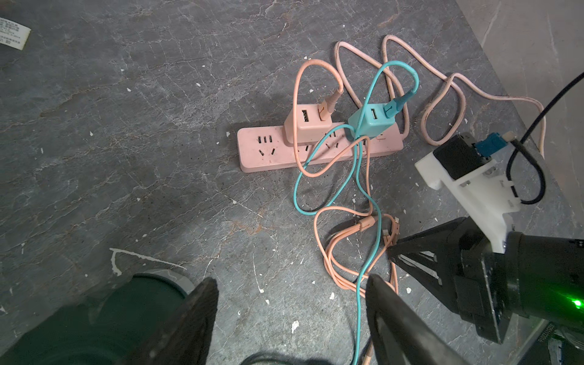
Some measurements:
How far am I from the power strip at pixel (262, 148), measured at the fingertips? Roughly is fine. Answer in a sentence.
The power strip at pixel (262, 148) is located 16 cm from the end effector's fingertips.
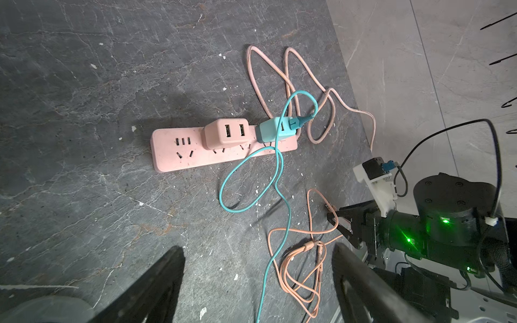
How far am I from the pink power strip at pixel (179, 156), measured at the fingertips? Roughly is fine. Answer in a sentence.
The pink power strip at pixel (179, 156) is located 14 cm from the end effector's fingertips.
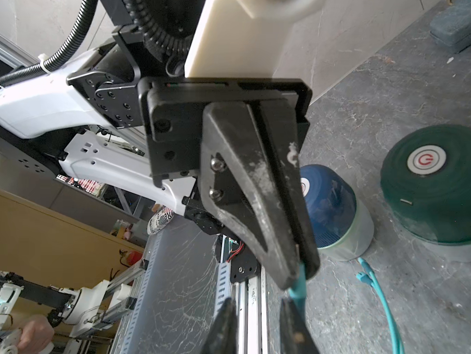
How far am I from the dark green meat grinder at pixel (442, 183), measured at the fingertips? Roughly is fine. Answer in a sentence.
The dark green meat grinder at pixel (442, 183) is located 16 cm from the end effector's fingertips.
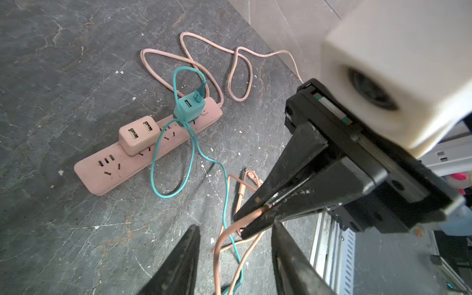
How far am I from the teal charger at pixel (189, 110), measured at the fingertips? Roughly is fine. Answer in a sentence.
The teal charger at pixel (189, 110) is located 19 cm from the end effector's fingertips.
